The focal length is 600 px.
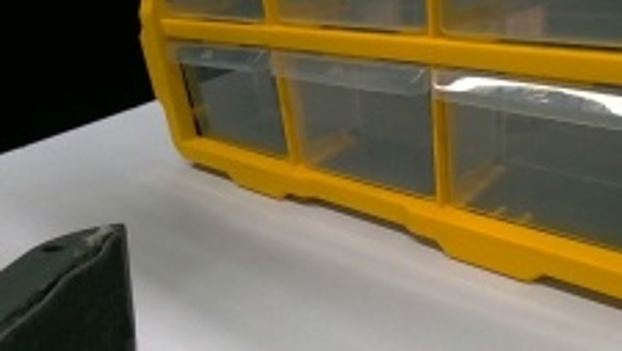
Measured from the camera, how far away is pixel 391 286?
317 millimetres

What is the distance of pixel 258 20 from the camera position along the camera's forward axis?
38.7 cm

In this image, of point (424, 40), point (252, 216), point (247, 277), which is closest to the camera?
point (424, 40)

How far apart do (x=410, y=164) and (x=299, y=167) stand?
9.6cm

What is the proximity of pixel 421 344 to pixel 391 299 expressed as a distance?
0.124 feet

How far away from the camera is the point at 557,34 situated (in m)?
0.253

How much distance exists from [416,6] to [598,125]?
11.0 centimetres

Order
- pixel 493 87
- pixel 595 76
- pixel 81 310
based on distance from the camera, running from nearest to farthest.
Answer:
pixel 81 310, pixel 595 76, pixel 493 87

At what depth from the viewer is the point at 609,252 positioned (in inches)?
10.63

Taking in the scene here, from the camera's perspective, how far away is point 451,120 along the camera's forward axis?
1.017 feet

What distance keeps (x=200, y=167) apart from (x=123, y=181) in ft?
0.210

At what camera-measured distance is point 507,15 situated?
268 mm

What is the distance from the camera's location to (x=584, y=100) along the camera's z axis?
24.4 cm

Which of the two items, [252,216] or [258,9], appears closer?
[258,9]

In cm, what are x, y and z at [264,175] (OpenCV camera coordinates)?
(-3.2, 0.0, 43.4)

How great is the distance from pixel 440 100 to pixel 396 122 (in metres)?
0.039

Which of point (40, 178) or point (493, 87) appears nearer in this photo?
point (493, 87)

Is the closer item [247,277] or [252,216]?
[247,277]

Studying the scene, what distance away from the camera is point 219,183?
0.473m

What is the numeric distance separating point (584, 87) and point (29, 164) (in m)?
0.495

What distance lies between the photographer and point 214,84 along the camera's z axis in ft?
1.491

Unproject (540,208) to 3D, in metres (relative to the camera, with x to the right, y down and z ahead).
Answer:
(0.115, 0.017, 0.293)

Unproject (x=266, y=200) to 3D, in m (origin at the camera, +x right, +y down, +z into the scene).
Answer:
(-0.031, 0.018, 0.436)
